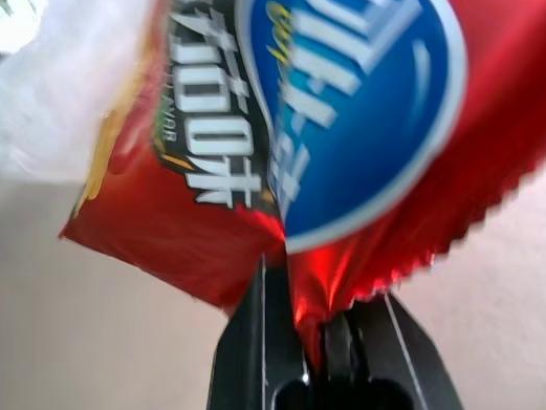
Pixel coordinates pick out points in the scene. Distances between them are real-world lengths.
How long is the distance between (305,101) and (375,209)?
22 mm

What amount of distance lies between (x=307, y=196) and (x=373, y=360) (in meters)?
0.027

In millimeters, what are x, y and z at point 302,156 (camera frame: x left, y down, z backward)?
(-5, -8, -70)

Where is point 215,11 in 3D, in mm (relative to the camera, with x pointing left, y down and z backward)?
(12, -42, -89)

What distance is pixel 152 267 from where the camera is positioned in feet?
0.368

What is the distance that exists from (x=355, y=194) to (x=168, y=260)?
0.061 m

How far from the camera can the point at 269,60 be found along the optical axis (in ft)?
0.256

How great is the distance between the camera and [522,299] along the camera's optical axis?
16.5 cm

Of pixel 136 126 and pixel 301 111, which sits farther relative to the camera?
pixel 136 126

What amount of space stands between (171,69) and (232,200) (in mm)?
34

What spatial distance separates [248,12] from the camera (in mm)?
82

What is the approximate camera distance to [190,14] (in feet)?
0.305

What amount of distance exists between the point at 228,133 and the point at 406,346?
5.6cm

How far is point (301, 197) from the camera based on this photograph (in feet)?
0.228

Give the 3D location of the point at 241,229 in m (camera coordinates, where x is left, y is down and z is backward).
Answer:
(0.007, 0.005, -0.093)

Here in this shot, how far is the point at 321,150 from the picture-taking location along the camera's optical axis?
0.068 m

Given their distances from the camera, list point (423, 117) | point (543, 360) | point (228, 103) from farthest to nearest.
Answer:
point (543, 360), point (228, 103), point (423, 117)

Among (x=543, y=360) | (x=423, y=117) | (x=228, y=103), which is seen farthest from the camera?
(x=543, y=360)

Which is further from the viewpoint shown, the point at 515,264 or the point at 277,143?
the point at 515,264

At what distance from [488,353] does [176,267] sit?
0.411ft

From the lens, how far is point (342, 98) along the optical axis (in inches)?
2.63

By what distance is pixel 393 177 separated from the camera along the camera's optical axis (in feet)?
0.209

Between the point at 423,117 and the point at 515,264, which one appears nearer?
the point at 423,117
